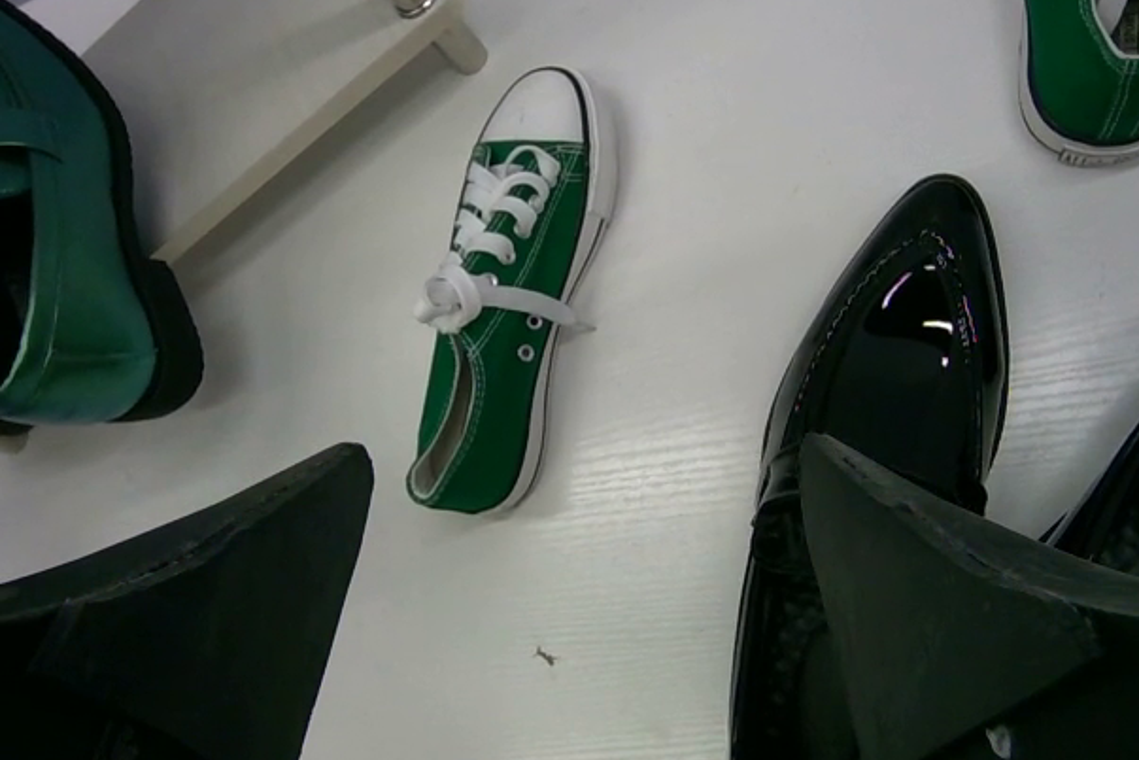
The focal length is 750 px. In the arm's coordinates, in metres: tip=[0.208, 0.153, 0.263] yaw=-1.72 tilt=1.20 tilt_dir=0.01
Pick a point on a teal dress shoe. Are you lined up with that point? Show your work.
Teal dress shoe: pixel (99, 337)
Spot straight below the gripper: (755, 523)
Gap right in the picture ≈ -0.330 m
Gap up in the picture ≈ 0.104 m
Picture right, in the arm's axes = (cos(yaw), sin(yaw)) = (cos(-1.72), sin(-1.72)) = (-0.149, -0.989)
Picture up, in the arm's axes = (-sin(yaw), cos(yaw)) = (0.989, -0.149)
Move = gap right × picture right + gap up × picture up = -0.330 × (-0.149, -0.989) + 0.104 × (0.989, -0.149) = (0.152, 0.311) m
Goal = tip + move = (0.208, 0.153) + (0.152, 0.311) = (0.360, 0.464) m
Length of the move = √(0.152² + 0.311²) = 0.346 m
Lined up (within 0.02 m)? 0.346 ≥ 0.02, so no
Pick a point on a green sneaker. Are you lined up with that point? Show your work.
Green sneaker: pixel (539, 188)
Spot straight below the gripper: (755, 523)
Gap right in the picture ≈ -0.100 m
Gap up in the picture ≈ 0.172 m
Picture right, in the arm's axes = (cos(yaw), sin(yaw)) = (cos(-1.72), sin(-1.72)) = (-0.149, -0.989)
Picture up, in the arm's axes = (-sin(yaw), cos(yaw)) = (0.989, -0.149)
Move = gap right × picture right + gap up × picture up = -0.100 × (-0.149, -0.989) + 0.172 × (0.989, -0.149) = (0.185, 0.073) m
Goal = tip + move = (0.208, 0.153) + (0.185, 0.073) = (0.393, 0.226) m
Length of the move = √(0.185² + 0.073²) = 0.199 m
Lined up (within 0.02 m)? 0.199 ≥ 0.02, so no
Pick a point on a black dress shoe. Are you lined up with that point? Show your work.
Black dress shoe: pixel (896, 375)
Spot straight below the gripper: (755, 523)
Gap right in the picture ≈ 0.060 m
Gap up in the picture ≈ 0.060 m
Picture right, in the arm's axes = (cos(yaw), sin(yaw)) = (cos(-1.72), sin(-1.72)) = (-0.149, -0.989)
Picture up, in the arm's axes = (-sin(yaw), cos(yaw)) = (0.989, -0.149)
Move = gap right × picture right + gap up × picture up = 0.060 × (-0.149, -0.989) + 0.060 × (0.989, -0.149) = (0.050, -0.068) m
Goal = tip + move = (0.208, 0.153) + (0.050, -0.068) = (0.258, 0.085) m
Length of the move = √(0.050² + (-0.068)²) = 0.084 m
Lined up (within 0.02 m)? 0.084 ≥ 0.02, so no
